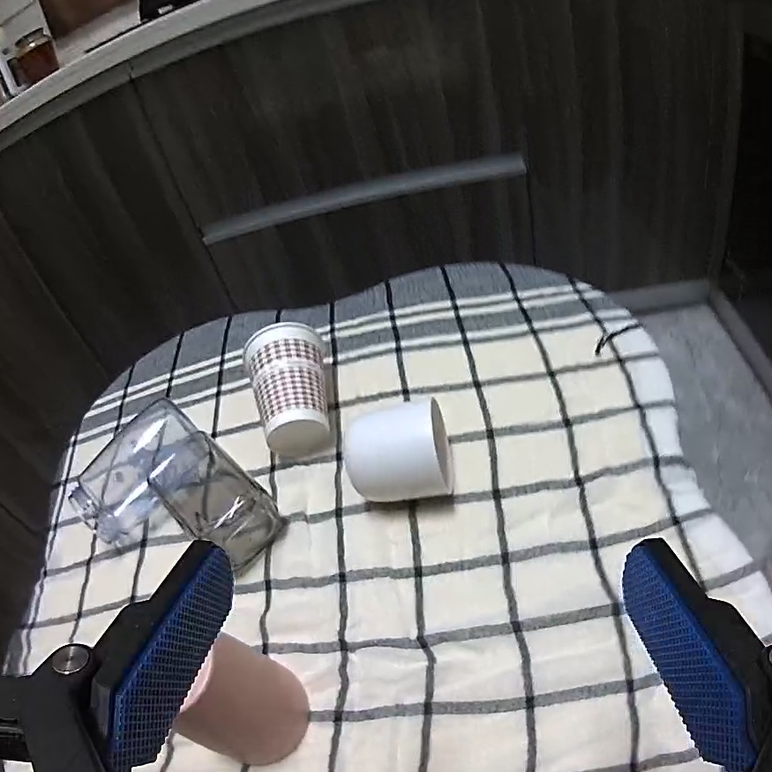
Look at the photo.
Edge to edge, the patterned paper cup located at 284,360 spans 59 mm.
Looking at the matte pink plastic tumbler and the patterned paper cup located at 284,360, what sits nearer the lens is the matte pink plastic tumbler.
From one end to the other, the patterned paper cup located at 284,360 is roughly 111 mm.
Between the white cup located at 397,452 and the checked cloth, the one that comes first in depth is the checked cloth.
The segment joining the white cup located at 397,452 and the patterned paper cup located at 284,360 has a length of 139 mm.
The matte pink plastic tumbler located at 244,706 and the checked cloth located at 495,766 are 143 mm apart.
